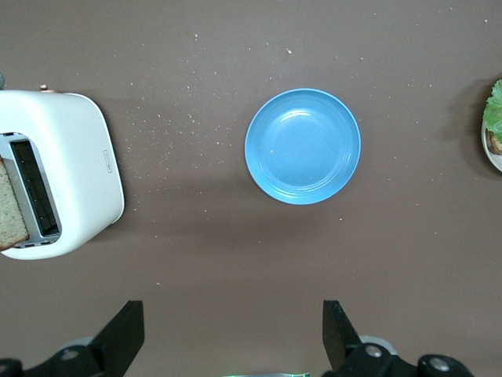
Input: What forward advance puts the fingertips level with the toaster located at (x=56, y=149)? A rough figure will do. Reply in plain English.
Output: The forward offset of the toaster located at (x=56, y=149) from the gripper's fingertips along the tool axis is 0.23 m.
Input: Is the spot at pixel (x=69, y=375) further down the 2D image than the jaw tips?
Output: Yes.
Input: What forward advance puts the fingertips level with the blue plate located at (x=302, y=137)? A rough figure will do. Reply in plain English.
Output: The forward offset of the blue plate located at (x=302, y=137) from the gripper's fingertips along the tool axis is 0.38 m.
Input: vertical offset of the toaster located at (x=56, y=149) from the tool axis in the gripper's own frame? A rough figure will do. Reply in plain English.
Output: The up/down offset of the toaster located at (x=56, y=149) from the tool axis, in gripper coordinates, is 0.10 m up.
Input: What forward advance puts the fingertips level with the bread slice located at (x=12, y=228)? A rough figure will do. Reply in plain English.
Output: The forward offset of the bread slice located at (x=12, y=228) from the gripper's fingertips along the tool axis is 0.22 m.
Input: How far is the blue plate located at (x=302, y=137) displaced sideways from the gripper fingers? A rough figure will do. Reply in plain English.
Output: The arm's lateral step to align the jaws with the blue plate located at (x=302, y=137) is 0.09 m to the right.
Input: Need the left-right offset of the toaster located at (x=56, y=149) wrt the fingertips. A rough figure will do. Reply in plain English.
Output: Measured sideways from the fingers, the position of the toaster located at (x=56, y=149) is 0.24 m to the left.
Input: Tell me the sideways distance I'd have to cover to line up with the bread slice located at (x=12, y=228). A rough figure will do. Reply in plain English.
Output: Compared with the fingertips, the bread slice located at (x=12, y=228) sits off to the side by 0.30 m to the left.
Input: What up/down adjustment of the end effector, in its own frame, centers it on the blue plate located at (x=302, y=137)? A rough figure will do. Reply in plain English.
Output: The up/down move of the end effector in its own frame that lines it up with the blue plate located at (x=302, y=137) is 0.12 m up.
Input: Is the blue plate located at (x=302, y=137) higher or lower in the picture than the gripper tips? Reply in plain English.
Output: In the picture, the blue plate located at (x=302, y=137) appears higher than the gripper tips.
